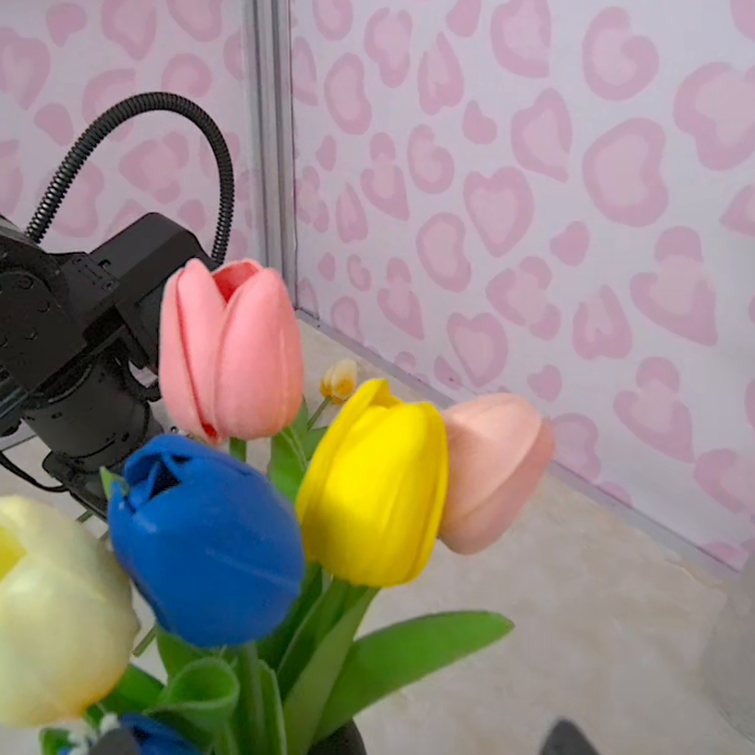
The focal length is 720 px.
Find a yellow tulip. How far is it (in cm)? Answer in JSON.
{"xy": [6, 594], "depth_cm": 10.9}
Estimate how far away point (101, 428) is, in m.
0.39
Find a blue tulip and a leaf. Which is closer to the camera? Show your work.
Blue tulip: at (207, 540), depth ≈ 12.5 cm
Leaf: at (415, 647), depth ≈ 19.5 cm
Comparison: 12.5 < 19.5
Answer: blue tulip
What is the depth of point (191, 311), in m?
0.17
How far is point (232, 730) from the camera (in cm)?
17.1
